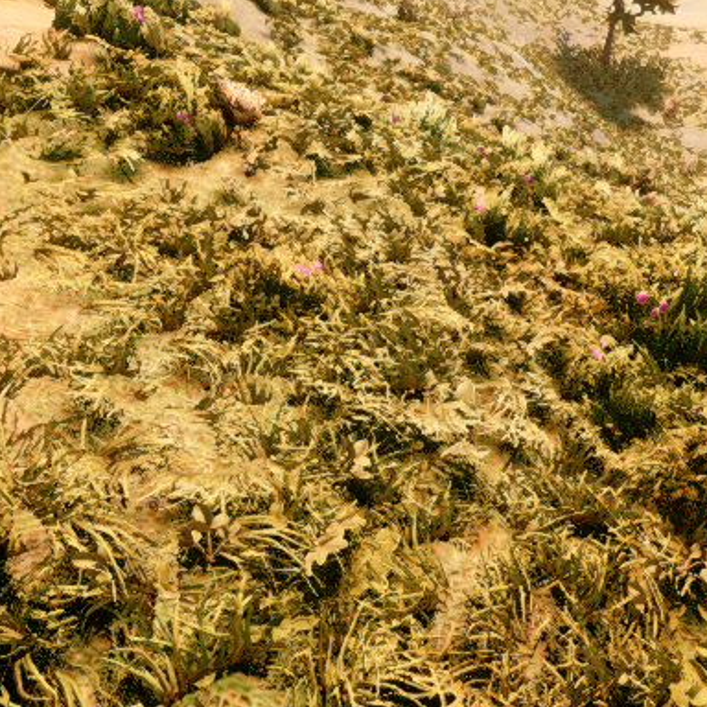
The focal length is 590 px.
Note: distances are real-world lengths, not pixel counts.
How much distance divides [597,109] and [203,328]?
2575 cm

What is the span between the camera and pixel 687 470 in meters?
2.27

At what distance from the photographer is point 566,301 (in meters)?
3.10

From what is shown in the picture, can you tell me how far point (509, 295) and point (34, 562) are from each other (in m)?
2.18

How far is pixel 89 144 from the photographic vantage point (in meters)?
3.22

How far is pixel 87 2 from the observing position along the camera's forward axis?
13.9 feet

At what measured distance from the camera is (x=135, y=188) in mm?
3024

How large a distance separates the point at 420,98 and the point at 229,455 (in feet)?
37.7

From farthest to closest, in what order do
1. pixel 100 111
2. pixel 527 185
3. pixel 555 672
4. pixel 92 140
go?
pixel 527 185, pixel 100 111, pixel 92 140, pixel 555 672

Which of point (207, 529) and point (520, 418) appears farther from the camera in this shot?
point (520, 418)

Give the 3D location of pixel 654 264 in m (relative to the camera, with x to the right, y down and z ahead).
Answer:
(1.91, -0.57, 3.49)

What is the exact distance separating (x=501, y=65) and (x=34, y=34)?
1665 cm

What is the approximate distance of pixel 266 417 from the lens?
205 centimetres

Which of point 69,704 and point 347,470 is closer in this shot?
point 69,704

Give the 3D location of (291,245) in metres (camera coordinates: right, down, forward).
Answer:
(-0.28, -0.51, 2.88)

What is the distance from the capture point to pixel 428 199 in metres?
3.53

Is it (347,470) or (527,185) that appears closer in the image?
(347,470)

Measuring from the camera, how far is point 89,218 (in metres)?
2.76

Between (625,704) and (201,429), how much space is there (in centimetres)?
156

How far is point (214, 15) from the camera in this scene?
9621 mm

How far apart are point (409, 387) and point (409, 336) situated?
0.25m

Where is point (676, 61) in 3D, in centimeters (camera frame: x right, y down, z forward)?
(1663, -1502, 2826)

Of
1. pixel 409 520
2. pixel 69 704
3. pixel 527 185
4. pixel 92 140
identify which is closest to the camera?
pixel 69 704
